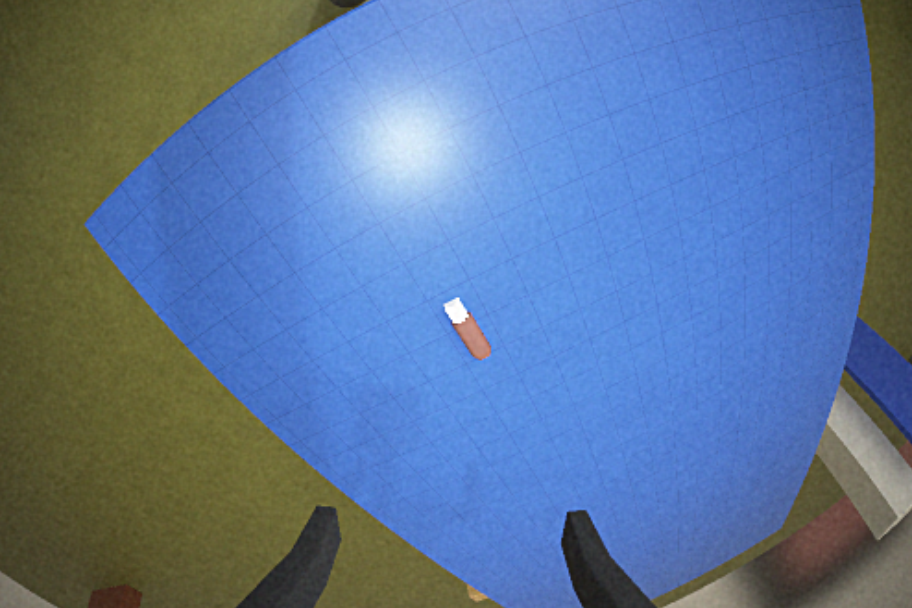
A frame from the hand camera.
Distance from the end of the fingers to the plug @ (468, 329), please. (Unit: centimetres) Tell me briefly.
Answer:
The plug @ (468, 329) lies roughly 19 centimetres from the fingertips.
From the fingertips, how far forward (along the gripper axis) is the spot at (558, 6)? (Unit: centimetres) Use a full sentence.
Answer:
The spot at (558, 6) lies ahead of the gripper tips, along the gripper axis, by 14 centimetres.
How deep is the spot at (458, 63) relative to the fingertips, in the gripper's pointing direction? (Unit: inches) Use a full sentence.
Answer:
Along the gripper's pointing direction, the spot at (458, 63) lies ahead of the fingertips by 6 inches.
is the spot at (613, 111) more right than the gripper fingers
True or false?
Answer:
True.
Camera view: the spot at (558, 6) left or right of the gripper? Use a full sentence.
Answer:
Relative to the end effector, the spot at (558, 6) falls on the right.
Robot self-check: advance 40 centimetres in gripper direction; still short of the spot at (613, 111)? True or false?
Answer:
False.
